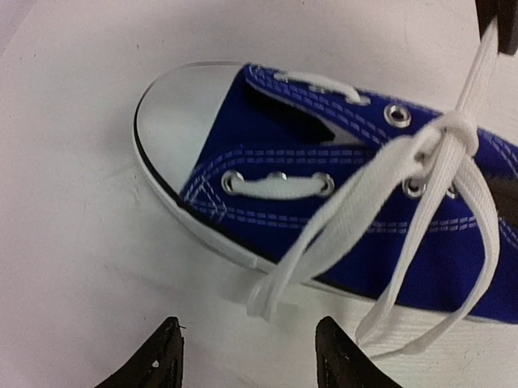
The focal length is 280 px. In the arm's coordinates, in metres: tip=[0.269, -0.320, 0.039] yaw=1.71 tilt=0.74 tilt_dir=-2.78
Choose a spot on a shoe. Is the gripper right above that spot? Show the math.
Shoe: at (304, 169)
Spot straight below the gripper: (267, 312)
Gap right in the picture ≈ 0.020 m
Gap up in the picture ≈ 0.060 m
Picture right, in the arm's axes = (cos(yaw), sin(yaw)) = (cos(1.71), sin(1.71)) = (-0.139, 0.990)
Picture up, in the arm's axes = (-sin(yaw), cos(yaw)) = (-0.990, -0.139)
Move = gap right · picture right + gap up · picture up = 0.020 · (-0.139, 0.990) + 0.060 · (-0.990, -0.139) = (-0.062, 0.011) m
Target = tip + move = (0.269, -0.320) + (-0.062, 0.011) = (0.207, -0.309) m
Length of the move = √((-0.062)² + 0.011²) = 0.063 m
Lined up (within 0.02 m)? 0.063 ≥ 0.02, so no
